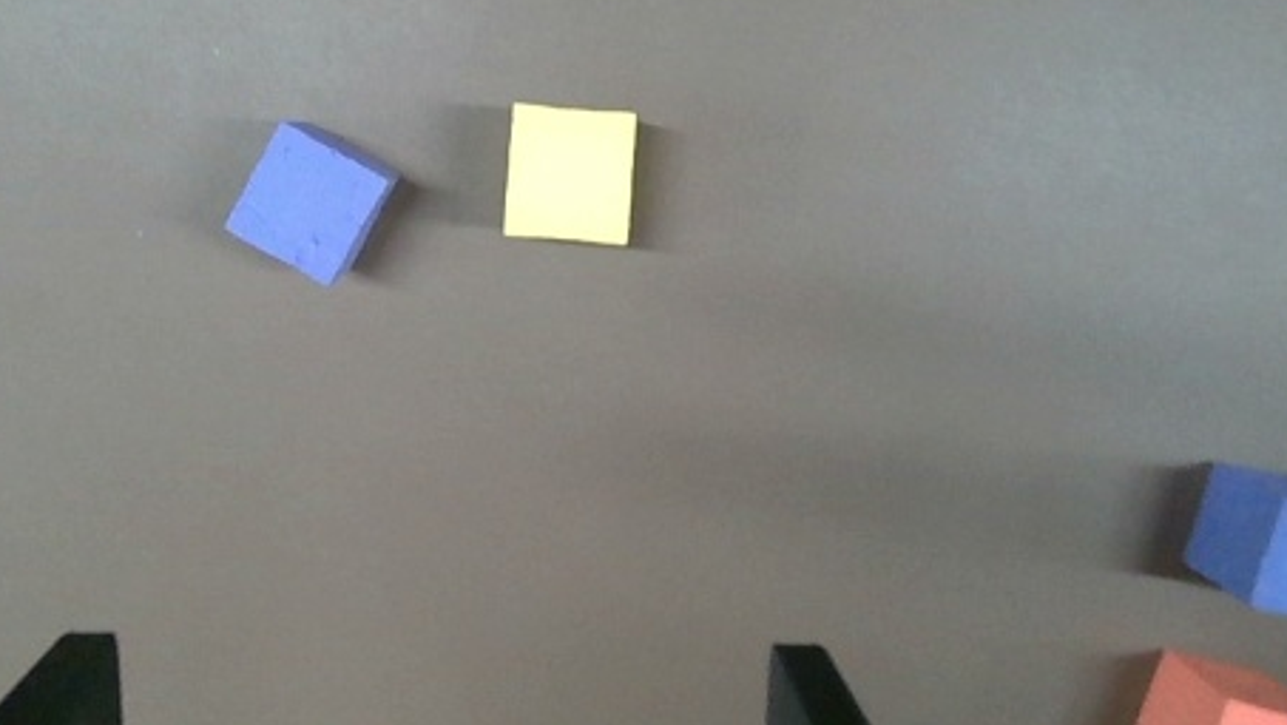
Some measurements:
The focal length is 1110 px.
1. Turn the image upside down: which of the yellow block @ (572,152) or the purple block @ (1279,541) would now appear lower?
The yellow block.
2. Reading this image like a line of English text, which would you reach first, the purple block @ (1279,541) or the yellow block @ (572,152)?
The yellow block.
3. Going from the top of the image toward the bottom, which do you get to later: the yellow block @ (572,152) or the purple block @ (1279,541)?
The purple block.
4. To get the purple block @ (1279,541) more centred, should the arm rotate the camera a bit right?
Yes.
